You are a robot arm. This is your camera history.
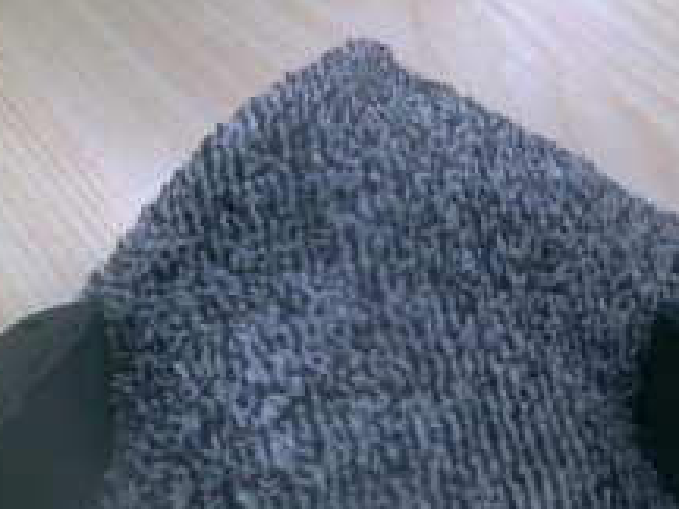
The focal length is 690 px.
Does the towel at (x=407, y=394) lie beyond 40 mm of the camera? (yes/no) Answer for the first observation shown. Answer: yes
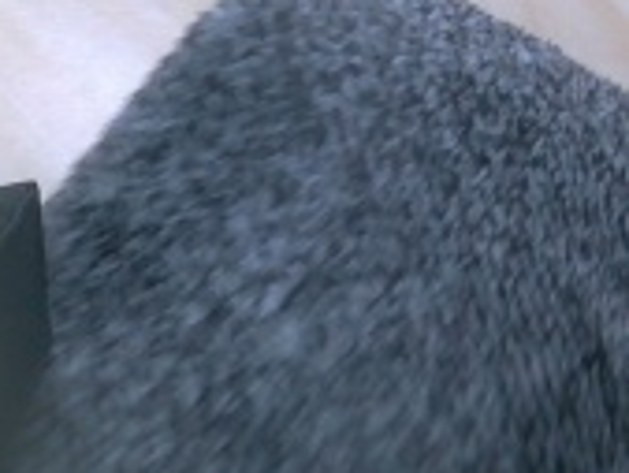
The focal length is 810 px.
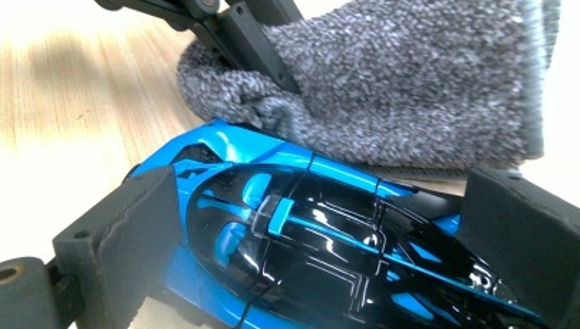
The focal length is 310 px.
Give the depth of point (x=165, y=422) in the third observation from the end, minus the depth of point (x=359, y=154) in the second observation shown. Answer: -28 mm
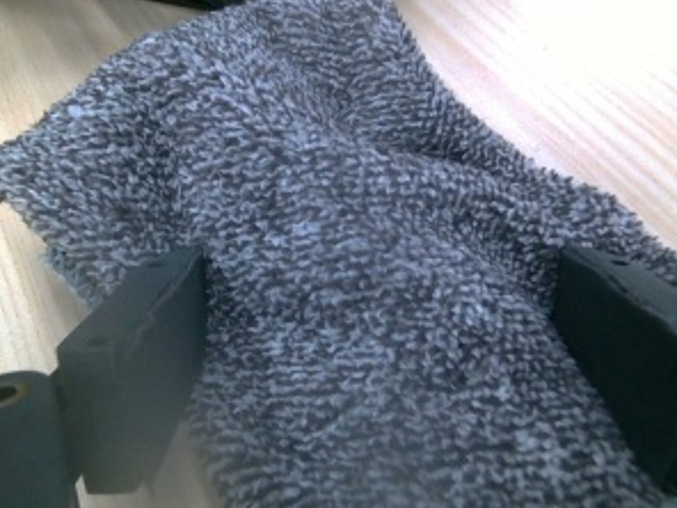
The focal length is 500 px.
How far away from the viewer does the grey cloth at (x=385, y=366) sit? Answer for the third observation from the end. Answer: 106 mm
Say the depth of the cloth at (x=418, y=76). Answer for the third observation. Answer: 104 mm
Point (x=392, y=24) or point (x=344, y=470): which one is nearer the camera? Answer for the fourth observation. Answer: point (x=344, y=470)
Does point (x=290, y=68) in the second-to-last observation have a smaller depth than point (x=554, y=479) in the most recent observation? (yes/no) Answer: no
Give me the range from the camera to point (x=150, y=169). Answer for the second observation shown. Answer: 110 mm
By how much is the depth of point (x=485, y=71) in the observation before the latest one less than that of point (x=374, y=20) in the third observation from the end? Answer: 22 mm
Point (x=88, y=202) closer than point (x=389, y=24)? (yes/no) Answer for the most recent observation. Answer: yes
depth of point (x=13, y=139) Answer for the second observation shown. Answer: 140 mm
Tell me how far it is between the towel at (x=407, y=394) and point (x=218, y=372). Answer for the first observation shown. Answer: 24 mm
